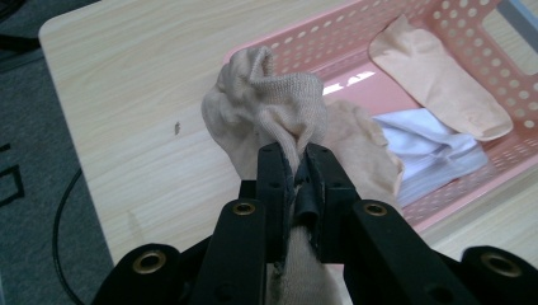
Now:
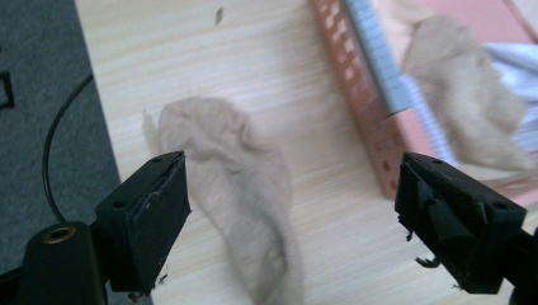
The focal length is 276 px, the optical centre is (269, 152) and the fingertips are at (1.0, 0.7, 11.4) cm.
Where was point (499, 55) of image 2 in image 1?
[388, 123]
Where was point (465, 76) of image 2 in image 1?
[354, 152]
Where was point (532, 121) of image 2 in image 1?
[418, 171]
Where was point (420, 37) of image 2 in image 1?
[327, 121]
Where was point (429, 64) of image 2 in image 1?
[332, 143]
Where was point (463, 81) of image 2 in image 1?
[353, 156]
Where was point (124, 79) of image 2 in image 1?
[111, 188]
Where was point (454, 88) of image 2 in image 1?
[347, 163]
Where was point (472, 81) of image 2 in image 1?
[360, 155]
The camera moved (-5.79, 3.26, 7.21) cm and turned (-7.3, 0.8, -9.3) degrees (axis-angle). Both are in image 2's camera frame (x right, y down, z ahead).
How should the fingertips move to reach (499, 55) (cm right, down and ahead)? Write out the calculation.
Match in image 1: (388, 123)
Lens distortion: small
Corrected for the turn = (388, 123) rotated by (7.3, -0.8, 9.3) degrees = (391, 107)
Disparity in x = 391 - 499 = -108 px
Pixels from centre = 391 - 269 = 122 px
Depth = (focal length * move right - pixels from centre * move ahead) / disparity = (276 * (-5.79) - 122 * 7.21) / (-108) = (-1598.04 - 879.62) / (-108) = -2477.66 / (-108) = 22.9 cm
Right of the camera: about 19.3 cm
Down from the camera: about -8.2 cm
From the fingertips = (right, down, depth) - fingertips = (19.3, -8.2, 22.9) - (1.0, 0.7, 11.4) = (18.3, -8.9, 11.5) cm
If I closed now, would that point be between the fingertips? no
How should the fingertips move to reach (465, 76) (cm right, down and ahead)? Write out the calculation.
Match in image 1: (354, 152)
Lens distortion: small
Corrected for the turn = (354, 152) rotated by (7.3, -0.8, 9.3) degrees = (352, 130)
Disparity in x = 352 - 465 = -113 px
Pixels from centre = 352 - 269 = 83 px
Depth = (focal length * move right - pixels from centre * move ahead) / disparity = (276 * (-5.79) - 83 * 7.21) / (-113) = (-1598.04 - 598.43) / (-113) = -2196.47 / (-113) = 19.4 cm
Right of the camera: about 13.9 cm
Down from the camera: about -5.4 cm
From the fingertips = (right, down, depth) - fingertips = (13.9, -5.4, 19.4) - (1.0, 0.7, 11.4) = (12.9, -6.1, 8.0) cm
If I closed now, would that point be between the fingertips? no
